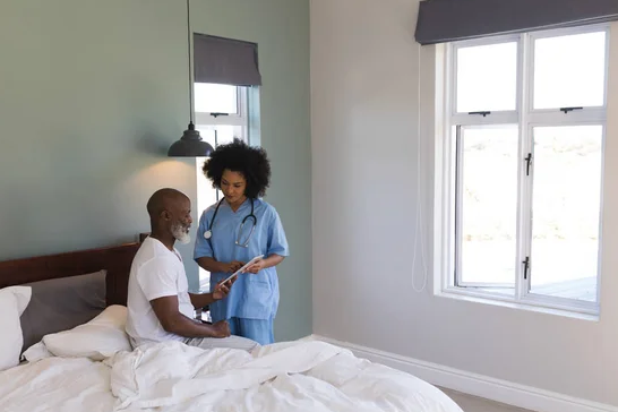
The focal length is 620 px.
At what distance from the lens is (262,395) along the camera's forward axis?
2090mm

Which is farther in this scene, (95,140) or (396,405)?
(95,140)

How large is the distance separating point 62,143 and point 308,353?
1639 mm

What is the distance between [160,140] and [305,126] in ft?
4.16

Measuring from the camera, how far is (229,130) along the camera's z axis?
4094 millimetres

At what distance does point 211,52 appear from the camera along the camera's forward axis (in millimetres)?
3764

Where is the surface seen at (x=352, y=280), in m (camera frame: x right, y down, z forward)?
(0.31, 0.53, 4.41)

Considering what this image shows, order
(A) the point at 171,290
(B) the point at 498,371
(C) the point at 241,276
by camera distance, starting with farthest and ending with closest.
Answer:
(B) the point at 498,371 → (C) the point at 241,276 → (A) the point at 171,290

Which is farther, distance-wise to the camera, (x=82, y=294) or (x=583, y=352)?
(x=583, y=352)

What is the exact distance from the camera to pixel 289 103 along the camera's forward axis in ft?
14.2

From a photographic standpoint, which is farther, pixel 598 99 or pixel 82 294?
pixel 598 99

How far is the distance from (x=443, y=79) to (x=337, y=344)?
6.59 ft

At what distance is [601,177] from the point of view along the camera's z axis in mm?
3453

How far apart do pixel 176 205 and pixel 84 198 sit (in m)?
0.81

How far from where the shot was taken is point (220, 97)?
4024 mm

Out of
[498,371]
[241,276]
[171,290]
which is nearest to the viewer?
[171,290]

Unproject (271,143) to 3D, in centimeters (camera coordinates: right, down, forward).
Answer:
(-26, -42, 419)

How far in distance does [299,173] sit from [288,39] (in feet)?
3.08

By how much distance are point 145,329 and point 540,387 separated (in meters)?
2.37

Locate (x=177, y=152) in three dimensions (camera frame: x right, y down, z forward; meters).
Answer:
(-0.70, -0.29, 3.30)

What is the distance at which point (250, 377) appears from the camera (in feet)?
7.24

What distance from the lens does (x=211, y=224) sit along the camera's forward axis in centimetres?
314

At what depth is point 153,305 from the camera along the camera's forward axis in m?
2.44
